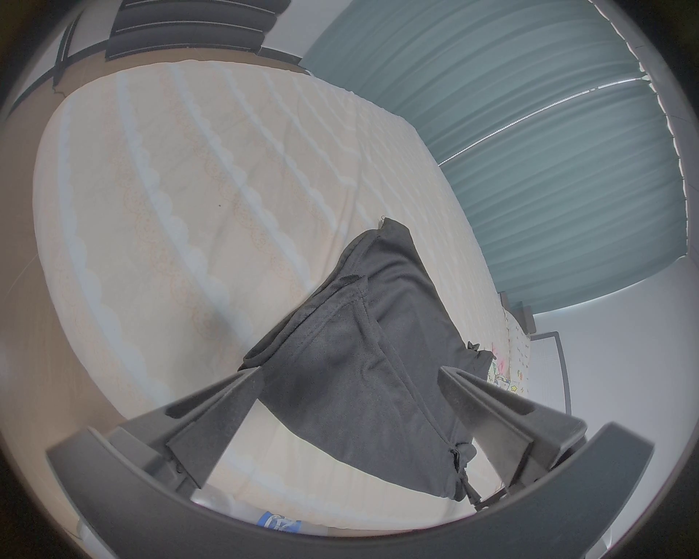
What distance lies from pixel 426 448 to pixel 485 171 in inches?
64.13

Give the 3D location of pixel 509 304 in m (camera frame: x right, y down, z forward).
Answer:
(1.670, 0.248, 1.584)

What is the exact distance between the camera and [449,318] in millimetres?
374

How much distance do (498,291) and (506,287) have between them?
93 mm

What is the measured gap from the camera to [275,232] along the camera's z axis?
17.0cm

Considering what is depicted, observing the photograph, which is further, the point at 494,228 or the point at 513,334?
the point at 494,228

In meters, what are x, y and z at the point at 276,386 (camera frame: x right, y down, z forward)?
(-0.055, 0.082, 0.129)

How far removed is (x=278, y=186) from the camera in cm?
18.6

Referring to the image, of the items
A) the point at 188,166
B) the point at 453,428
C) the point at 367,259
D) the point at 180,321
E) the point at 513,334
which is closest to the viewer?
the point at 180,321

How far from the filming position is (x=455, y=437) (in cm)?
29.7

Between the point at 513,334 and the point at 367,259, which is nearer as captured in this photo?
the point at 367,259

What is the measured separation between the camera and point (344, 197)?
25.2 cm

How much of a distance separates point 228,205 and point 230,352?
0.124 meters

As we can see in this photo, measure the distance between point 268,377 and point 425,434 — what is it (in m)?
0.261

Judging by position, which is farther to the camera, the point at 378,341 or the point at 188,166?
the point at 378,341

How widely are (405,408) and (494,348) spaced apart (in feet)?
2.489

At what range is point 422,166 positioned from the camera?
66.2 centimetres

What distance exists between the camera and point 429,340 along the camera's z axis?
296 mm

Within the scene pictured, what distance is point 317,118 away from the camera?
11.05 inches

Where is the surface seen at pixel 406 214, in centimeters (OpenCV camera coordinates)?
(12.4, -14.0, 38.1)

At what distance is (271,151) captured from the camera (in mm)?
191

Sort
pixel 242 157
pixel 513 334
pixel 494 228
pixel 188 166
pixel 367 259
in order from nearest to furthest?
pixel 188 166, pixel 242 157, pixel 367 259, pixel 513 334, pixel 494 228

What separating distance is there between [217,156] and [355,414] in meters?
0.290
